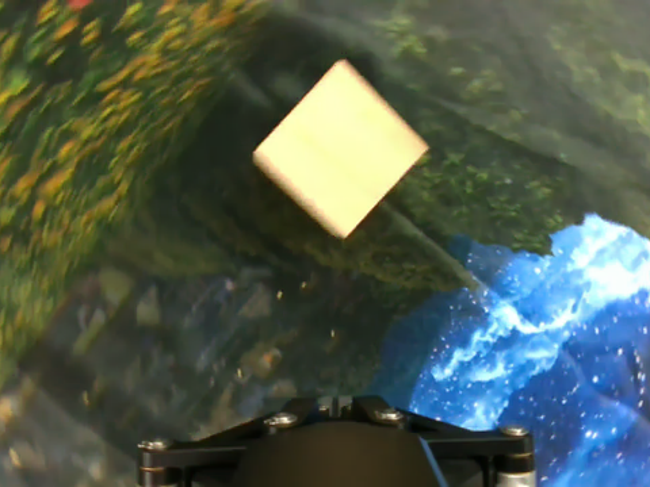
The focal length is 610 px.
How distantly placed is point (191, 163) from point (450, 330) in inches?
7.21

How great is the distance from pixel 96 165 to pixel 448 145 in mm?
204

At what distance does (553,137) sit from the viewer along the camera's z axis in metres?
0.376

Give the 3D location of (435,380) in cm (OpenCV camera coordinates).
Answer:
(6.7, 8.4, 37.0)

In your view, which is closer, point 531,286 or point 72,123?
point 72,123

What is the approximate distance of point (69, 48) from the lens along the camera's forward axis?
1.120 ft

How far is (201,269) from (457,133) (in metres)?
0.173

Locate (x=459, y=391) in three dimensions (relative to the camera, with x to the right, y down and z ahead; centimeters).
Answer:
(8.3, 9.1, 37.2)

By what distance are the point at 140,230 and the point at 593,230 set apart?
10.80 inches

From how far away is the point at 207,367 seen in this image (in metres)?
0.356

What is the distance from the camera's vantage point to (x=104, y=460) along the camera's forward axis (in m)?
0.349

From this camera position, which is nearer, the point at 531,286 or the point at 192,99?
the point at 192,99

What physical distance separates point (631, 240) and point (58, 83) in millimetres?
352

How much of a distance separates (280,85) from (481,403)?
0.226m

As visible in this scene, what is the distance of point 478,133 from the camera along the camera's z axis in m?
0.371

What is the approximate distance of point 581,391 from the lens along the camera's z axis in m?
0.380

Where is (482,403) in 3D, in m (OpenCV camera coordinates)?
(0.097, 0.099, 0.373)

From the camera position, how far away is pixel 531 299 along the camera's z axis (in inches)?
14.81

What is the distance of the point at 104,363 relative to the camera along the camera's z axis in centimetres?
34.9

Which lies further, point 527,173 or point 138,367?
point 527,173

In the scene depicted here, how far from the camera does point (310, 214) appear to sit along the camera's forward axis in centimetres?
36.1
